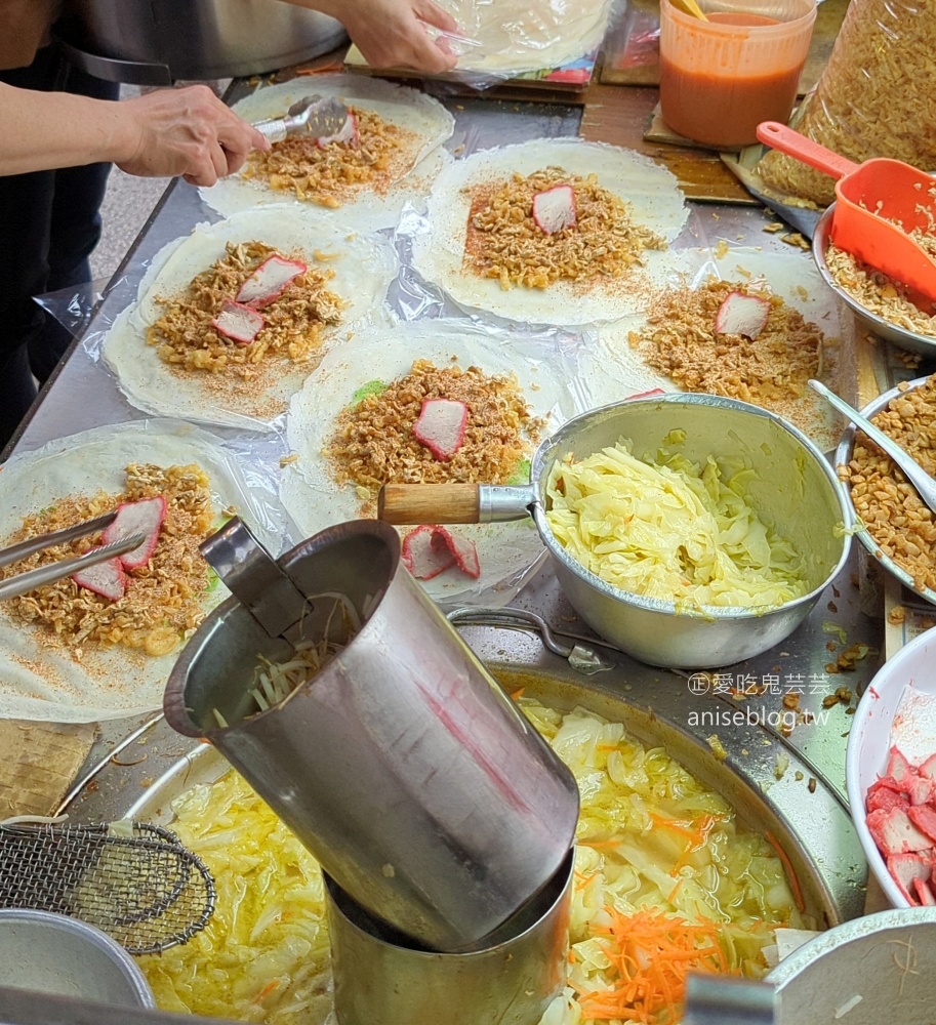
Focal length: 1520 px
Ranking the metal scoop at (307, 119) and the shredded cabbage at (672, 529) by depth, the farther comes out as the metal scoop.
Of the point at (879, 526) and the point at (489, 730), the camera is closer to the point at (489, 730).
The distance between the lens and the metal basin at (647, 720) is 103 centimetres.
